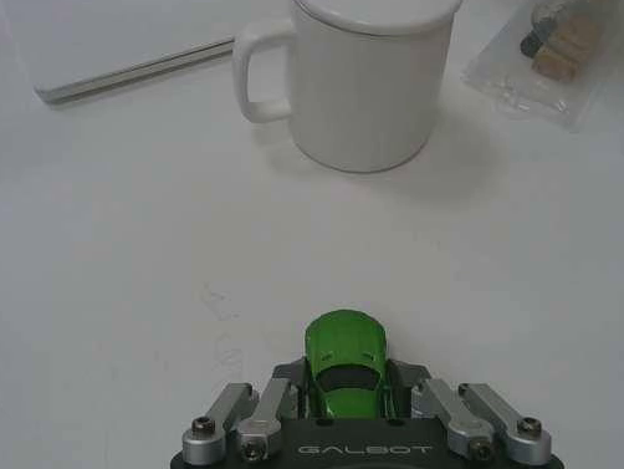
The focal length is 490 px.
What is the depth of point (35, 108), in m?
0.310
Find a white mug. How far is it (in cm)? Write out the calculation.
Position in the image: (359, 102)
Endpoints: (236, 86), (441, 78)
Size in pixels = √((441 - 236)² + (86 - 78)²) = 205 px
Actual size ≈ 10.8 cm
Depth = focal length · actual size / size in pixels = 490 · 10.8 / 205 = 25.8 cm
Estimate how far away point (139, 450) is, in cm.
21.1
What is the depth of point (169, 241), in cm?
26.4
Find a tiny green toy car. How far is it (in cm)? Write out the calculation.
Position in the image: (346, 341)
Endpoints: (309, 368), (385, 361)
Size in pixels = √((385 - 309)² + (368 - 361)²) = 76 px
Actual size ≈ 3.3 cm
Depth = focal length · actual size / size in pixels = 490 · 3.3 / 76 = 21.3 cm
